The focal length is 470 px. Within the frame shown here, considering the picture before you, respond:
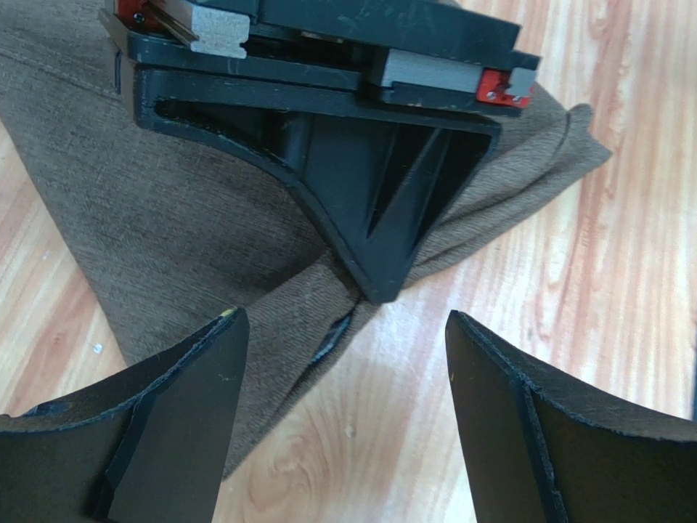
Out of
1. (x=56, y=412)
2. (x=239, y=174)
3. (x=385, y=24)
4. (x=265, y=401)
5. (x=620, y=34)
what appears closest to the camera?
(x=56, y=412)

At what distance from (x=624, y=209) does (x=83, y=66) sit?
0.27 metres

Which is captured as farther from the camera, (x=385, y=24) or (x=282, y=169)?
(x=282, y=169)

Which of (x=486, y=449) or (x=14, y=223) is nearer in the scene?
(x=486, y=449)

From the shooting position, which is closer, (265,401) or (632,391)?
(265,401)

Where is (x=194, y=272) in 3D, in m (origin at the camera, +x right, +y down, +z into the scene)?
(-0.064, 0.004, 0.195)

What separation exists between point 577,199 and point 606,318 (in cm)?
6.0

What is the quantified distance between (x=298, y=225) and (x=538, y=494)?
148 millimetres

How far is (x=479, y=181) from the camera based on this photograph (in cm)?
21.7

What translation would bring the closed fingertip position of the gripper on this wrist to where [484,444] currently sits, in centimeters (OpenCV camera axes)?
(3.2, 2.2, -4.2)

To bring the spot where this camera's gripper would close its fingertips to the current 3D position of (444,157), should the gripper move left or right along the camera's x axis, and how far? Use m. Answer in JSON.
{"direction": "right", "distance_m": 0.031}

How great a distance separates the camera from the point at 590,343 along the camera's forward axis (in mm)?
212

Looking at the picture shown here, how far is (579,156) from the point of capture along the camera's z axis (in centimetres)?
23.4

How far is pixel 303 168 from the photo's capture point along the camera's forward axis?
123mm

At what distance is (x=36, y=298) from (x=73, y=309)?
0.01m

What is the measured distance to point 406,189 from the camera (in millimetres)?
152

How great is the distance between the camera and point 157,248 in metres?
0.20

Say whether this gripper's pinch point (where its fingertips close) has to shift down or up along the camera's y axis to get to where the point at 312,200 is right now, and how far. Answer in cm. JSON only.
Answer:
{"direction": "up", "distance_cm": 3.7}

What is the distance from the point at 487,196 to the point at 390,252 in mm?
77

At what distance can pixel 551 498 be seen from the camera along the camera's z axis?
7.3 centimetres

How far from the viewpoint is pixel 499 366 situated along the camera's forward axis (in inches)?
3.90

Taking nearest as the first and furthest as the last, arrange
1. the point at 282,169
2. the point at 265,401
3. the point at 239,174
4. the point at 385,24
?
the point at 385,24 < the point at 282,169 < the point at 265,401 < the point at 239,174

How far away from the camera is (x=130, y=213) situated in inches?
7.80

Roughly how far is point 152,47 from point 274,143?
1.42 inches

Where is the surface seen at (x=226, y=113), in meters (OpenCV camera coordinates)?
(-0.028, -0.034, 0.109)

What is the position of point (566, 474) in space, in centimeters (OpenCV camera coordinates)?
(3.2, 3.1, 6.8)

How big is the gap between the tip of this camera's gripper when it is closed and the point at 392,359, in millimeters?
57
